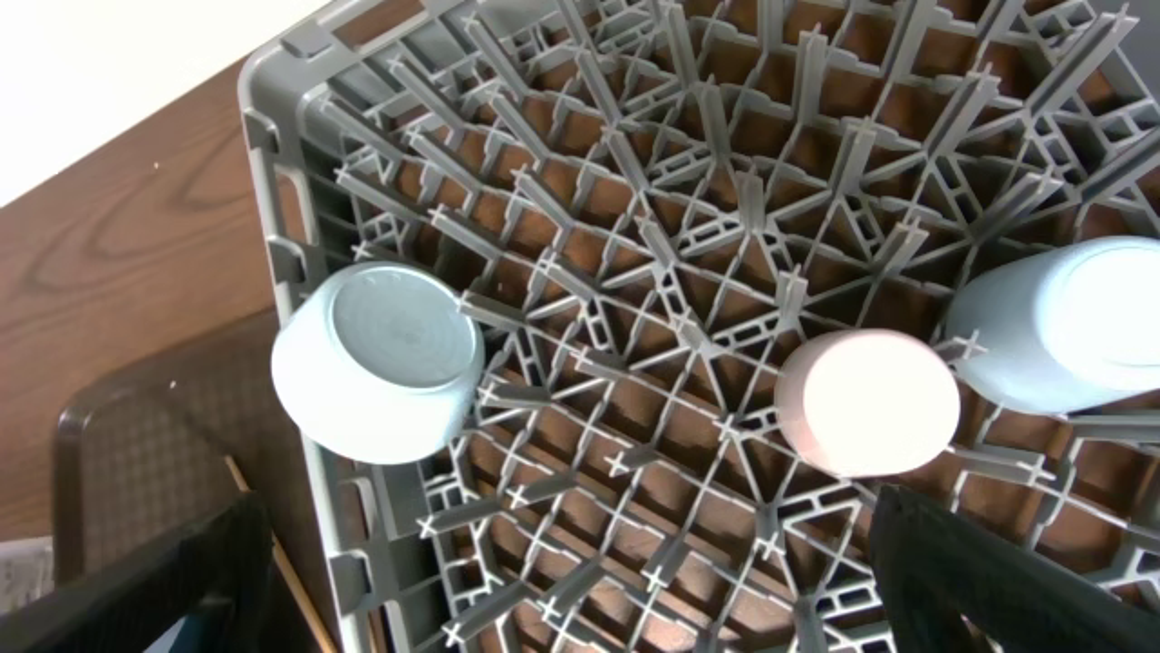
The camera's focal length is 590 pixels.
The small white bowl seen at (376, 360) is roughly 0.102 metres across.
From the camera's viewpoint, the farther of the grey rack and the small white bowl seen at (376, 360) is the grey rack.
